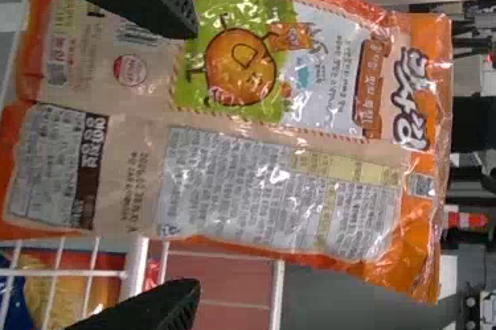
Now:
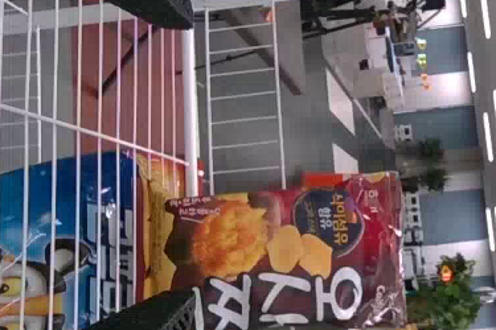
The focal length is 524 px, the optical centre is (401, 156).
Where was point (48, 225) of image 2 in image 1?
out of view
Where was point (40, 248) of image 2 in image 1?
out of view
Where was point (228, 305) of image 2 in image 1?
out of view
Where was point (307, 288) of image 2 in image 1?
out of view
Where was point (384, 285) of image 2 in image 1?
out of view
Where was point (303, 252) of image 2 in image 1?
out of view
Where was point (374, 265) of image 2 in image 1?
out of view
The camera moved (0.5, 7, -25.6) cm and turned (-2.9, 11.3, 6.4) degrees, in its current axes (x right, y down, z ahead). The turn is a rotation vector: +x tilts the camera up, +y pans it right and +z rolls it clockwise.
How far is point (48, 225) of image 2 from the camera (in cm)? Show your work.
Same point in image 1: out of view, so can't triangulate
Estimated depth ≈ 46.2 cm
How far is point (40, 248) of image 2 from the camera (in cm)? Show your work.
Same point in image 1: out of view, so can't triangulate
Estimated depth ≈ 45.7 cm
